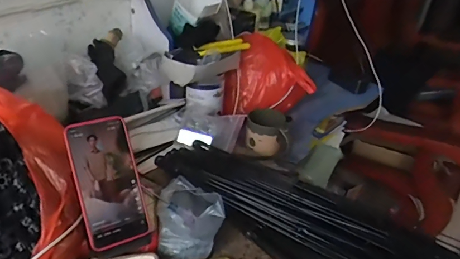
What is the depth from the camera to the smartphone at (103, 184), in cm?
47.7
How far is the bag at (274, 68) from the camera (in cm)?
92.6
